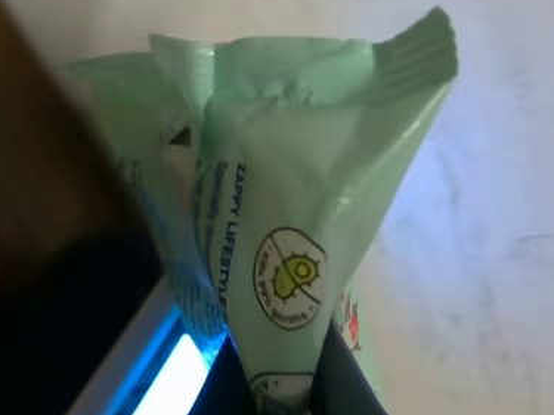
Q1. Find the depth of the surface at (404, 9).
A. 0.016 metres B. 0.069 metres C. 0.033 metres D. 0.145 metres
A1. D

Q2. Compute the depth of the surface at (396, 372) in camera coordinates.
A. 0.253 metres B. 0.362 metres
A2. A

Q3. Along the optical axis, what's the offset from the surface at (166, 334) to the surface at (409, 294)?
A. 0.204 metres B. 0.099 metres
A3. B

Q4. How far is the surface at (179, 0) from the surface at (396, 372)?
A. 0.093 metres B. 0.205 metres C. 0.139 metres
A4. B

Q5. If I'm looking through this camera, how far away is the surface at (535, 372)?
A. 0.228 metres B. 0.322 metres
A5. A

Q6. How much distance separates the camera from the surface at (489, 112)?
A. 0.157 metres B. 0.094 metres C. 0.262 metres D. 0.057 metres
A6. A

